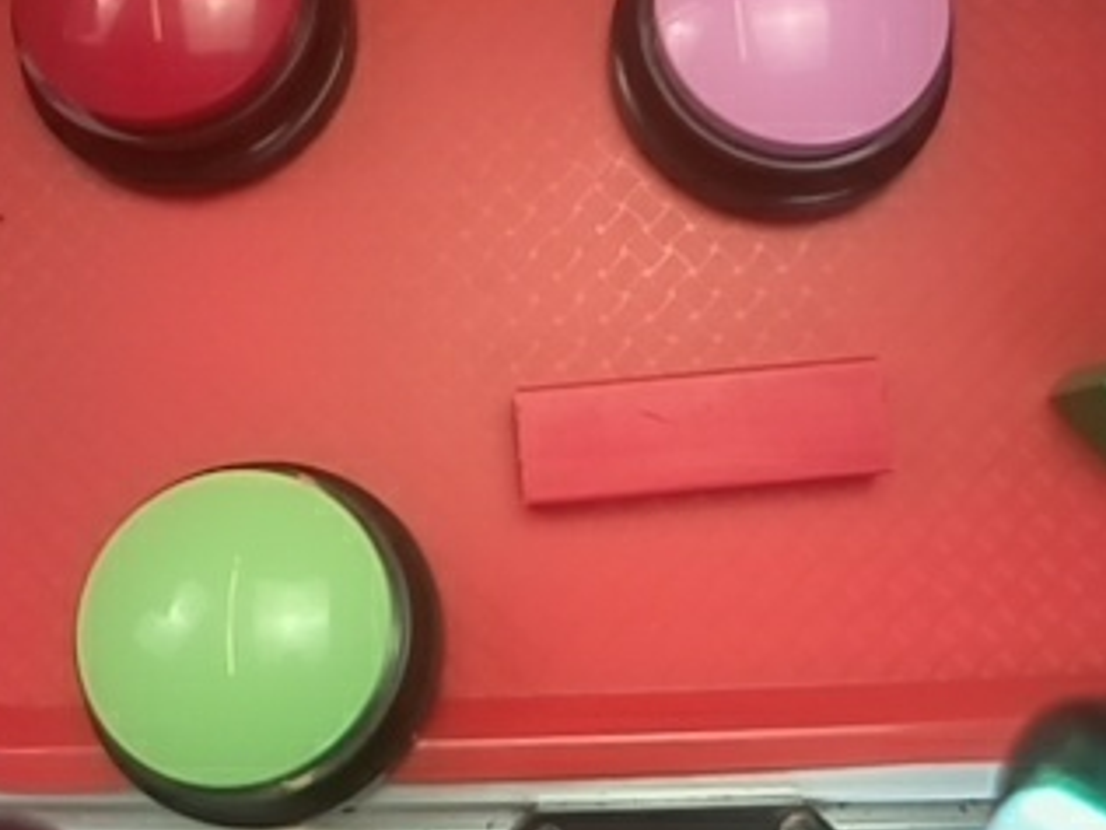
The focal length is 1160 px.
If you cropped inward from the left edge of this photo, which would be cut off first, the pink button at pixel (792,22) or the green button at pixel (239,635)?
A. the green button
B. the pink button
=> A
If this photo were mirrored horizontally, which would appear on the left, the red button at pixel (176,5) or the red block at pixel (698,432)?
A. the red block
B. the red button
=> A
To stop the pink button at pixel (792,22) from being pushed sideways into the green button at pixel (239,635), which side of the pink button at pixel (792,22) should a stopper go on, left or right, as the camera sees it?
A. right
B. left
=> B
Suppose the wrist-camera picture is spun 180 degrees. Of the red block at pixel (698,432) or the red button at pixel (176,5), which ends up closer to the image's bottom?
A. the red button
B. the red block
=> A
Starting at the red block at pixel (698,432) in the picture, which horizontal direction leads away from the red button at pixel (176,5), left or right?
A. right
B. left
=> A
